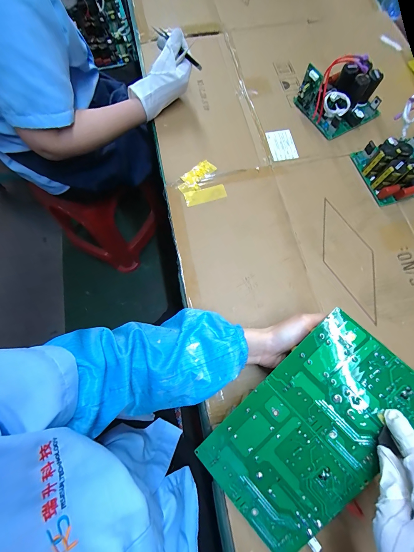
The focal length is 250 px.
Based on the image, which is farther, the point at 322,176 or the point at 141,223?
the point at 141,223

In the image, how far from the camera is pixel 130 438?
402 mm

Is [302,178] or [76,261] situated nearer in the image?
[302,178]

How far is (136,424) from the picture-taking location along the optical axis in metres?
0.421

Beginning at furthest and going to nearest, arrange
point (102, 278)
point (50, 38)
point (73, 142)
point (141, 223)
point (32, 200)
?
point (32, 200) > point (102, 278) > point (141, 223) > point (73, 142) > point (50, 38)

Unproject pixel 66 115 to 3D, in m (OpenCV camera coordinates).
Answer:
(-0.233, -0.267, 0.412)

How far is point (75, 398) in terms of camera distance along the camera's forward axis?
26.5 centimetres

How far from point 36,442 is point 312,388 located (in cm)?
26.8

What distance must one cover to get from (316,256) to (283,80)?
0.412 meters

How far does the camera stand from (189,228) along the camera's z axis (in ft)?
1.405

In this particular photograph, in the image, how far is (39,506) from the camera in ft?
0.639

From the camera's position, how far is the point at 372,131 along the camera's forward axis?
51.0 cm

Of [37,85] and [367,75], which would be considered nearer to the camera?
[37,85]

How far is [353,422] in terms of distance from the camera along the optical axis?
0.268 metres

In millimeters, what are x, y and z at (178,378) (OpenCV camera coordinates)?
(-35, 126, 305)

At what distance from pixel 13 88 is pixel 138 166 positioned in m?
0.296

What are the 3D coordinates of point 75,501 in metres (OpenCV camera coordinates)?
(-0.113, 0.193, 0.212)

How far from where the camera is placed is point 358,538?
0.994 ft

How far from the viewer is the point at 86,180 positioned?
2.098 feet

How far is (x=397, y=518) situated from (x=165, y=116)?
658 mm

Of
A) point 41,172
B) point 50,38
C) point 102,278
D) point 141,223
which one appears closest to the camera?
point 50,38

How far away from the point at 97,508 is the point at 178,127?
0.589 metres

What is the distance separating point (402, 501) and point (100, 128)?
646mm
